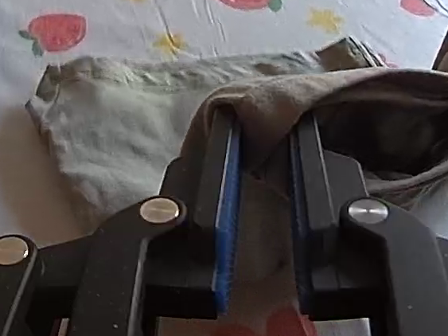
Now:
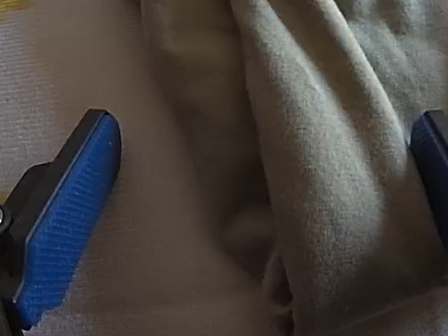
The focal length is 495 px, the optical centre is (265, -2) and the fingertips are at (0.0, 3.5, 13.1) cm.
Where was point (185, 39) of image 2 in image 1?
[76, 170]
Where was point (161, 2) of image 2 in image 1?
[61, 150]
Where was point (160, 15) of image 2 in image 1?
[62, 157]
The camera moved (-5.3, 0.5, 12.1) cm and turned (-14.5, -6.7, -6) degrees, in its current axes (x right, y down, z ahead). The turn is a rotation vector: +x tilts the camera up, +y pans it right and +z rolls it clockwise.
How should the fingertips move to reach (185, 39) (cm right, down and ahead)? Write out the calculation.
In image 1: (76, 170)
Lens distortion: too large to triangulate
Depth ≈ 12.0 cm
Right of the camera = (x − centre x) × depth / focal length = (185 − 265) × 12.0 / 495 = -1.9 cm
Down from the camera = (y − centre y) × depth / focal length = (39 − (-2)) × 12.0 / 495 = 1.0 cm
Offset = (right, down, depth) − fingertips = (-1.9, 1.0, 12.0) − (0.0, 3.5, 13.1) = (-1.9, -2.5, -1.1) cm
Is that point where the fingertips would close? no
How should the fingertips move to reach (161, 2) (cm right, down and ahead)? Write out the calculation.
In image 1: (61, 150)
Lens distortion: too large to triangulate
Depth ≈ 12.6 cm
Right of the camera = (x − centre x) × depth / focal length = (161 − 265) × 12.6 / 495 = -2.6 cm
Down from the camera = (y − centre y) × depth / focal length = (2 − (-2)) × 12.6 / 495 = 0.1 cm
Offset = (right, down, depth) − fingertips = (-2.6, 0.1, 12.6) − (0.0, 3.5, 13.1) = (-2.6, -3.4, -0.5) cm
Is that point where the fingertips would close? no
